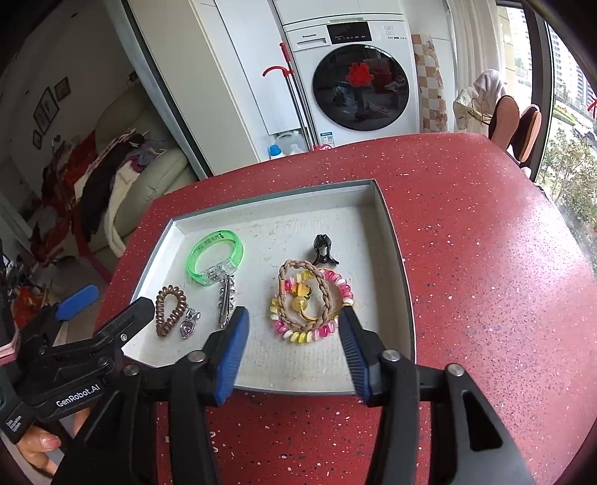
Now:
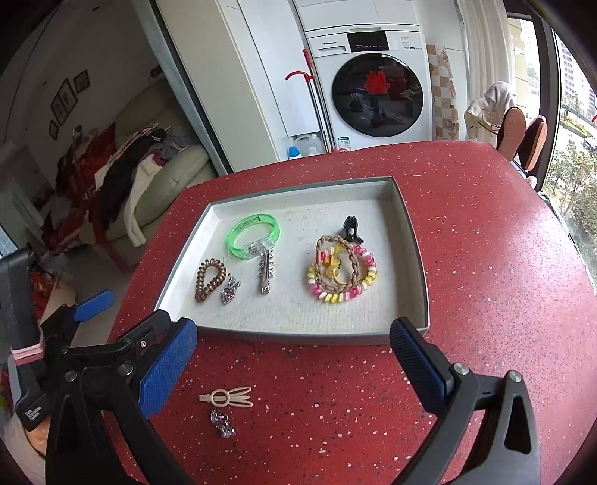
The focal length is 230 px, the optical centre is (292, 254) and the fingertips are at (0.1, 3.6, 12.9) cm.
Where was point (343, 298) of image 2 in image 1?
[312, 338]
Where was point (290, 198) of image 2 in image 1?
[256, 210]
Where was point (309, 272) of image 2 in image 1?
[272, 306]
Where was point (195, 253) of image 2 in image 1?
[157, 276]
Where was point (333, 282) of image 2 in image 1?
[300, 317]
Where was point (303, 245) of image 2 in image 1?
[269, 267]
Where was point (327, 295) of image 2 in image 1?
[293, 334]
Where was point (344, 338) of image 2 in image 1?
[312, 386]
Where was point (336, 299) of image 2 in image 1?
[304, 339]
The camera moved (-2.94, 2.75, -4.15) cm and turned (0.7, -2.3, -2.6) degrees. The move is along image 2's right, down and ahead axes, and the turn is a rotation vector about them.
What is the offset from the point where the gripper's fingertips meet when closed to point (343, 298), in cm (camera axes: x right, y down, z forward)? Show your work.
Same point in image 1: (312, 338)
Lens distortion: small
Without the rotation = (312, 338) rotated by (-0.7, 2.3, 2.6) degrees = (318, 343)
Parallax in y = 343 - 298 = 45 px
Pixels from centre = 343 - 254 = 89 px
Depth = (focal length * move down - pixels from centre * move ahead) / parallax = (230 * 2.75 - 89 * (-4.15)) / 45 = (632.5 - (-369.35)) / 45 = 1001.85 / 45 = 22.3 cm
Right of the camera: about 5.1 cm
Down from the camera: about 4.4 cm
Offset = (right, down, depth) - fingertips = (5.1, 4.4, 22.3) - (0.1, 3.6, 12.9) = (5.0, 0.8, 9.4) cm
Is that point where the fingertips would close? no
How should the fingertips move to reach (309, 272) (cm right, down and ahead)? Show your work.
Same point in image 1: (272, 306)
Lens distortion: small
Without the rotation = (272, 306) rotated by (-0.7, 2.3, 2.6) degrees = (279, 308)
Parallax in y = 308 - 272 = 36 px
Pixels from centre = 308 - 254 = 54 px
Depth = (focal length * move down - pixels from centre * move ahead) / parallax = (230 * 2.75 - 54 * (-4.15)) / 36 = (632.5 - (-224.1)) / 36 = 856.6 / 36 = 23.8 cm
Right of the camera = (x - centre x) * depth / focal length = (309 - 292) * 23.8 / 230 = 1.8 cm
Down from the camera = (y - centre y) * depth / focal length = (272 - 254) * 23.8 / 230 = 1.9 cm
Offset = (right, down, depth) - fingertips = (1.8, 1.9, 23.8) - (0.1, 3.6, 12.9) = (1.7, -1.7, 10.9) cm
Is that point where the fingertips would close? no
